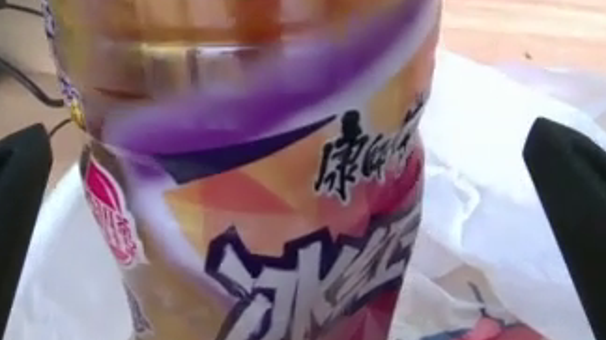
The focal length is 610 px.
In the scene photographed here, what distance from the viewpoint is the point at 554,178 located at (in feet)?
0.39

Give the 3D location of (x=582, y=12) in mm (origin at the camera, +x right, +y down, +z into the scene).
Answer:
(172, -98, 395)

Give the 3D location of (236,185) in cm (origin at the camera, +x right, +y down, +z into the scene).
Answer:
(-0.8, 0.2, 7.3)

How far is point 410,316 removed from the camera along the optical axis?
25.9 centimetres

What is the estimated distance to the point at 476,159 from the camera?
0.27 metres

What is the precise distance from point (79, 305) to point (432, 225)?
0.509 feet

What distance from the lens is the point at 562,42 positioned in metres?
0.41

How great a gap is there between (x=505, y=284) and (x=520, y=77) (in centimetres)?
9.1

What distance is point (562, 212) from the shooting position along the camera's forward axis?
11.5 cm

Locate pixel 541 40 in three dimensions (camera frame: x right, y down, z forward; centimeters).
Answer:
(15.2, -8.4, 40.9)

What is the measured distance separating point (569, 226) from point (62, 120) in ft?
1.32

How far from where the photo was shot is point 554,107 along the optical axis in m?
0.27

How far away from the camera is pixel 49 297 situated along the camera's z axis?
16.4 cm

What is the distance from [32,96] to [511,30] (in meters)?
0.36

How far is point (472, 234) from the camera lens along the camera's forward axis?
26.6 cm

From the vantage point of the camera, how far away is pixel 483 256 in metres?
0.26
